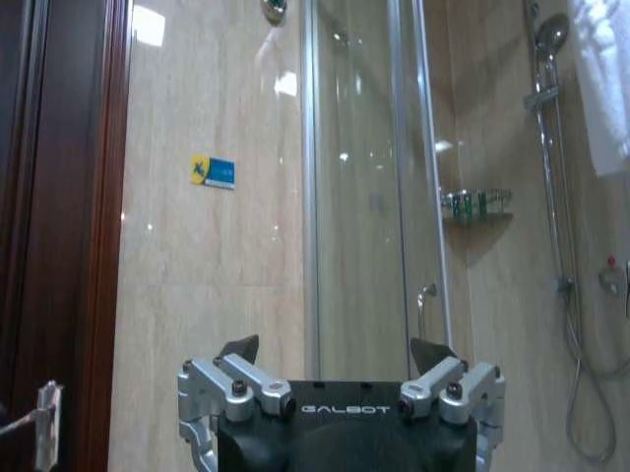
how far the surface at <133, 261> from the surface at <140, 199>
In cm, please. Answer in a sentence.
It comes to 12.0 centimetres.
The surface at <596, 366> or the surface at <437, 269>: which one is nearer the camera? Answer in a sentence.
That's the surface at <437, 269>.
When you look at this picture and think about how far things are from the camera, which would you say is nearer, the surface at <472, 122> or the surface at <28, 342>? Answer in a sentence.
The surface at <28, 342> is closer to the camera.
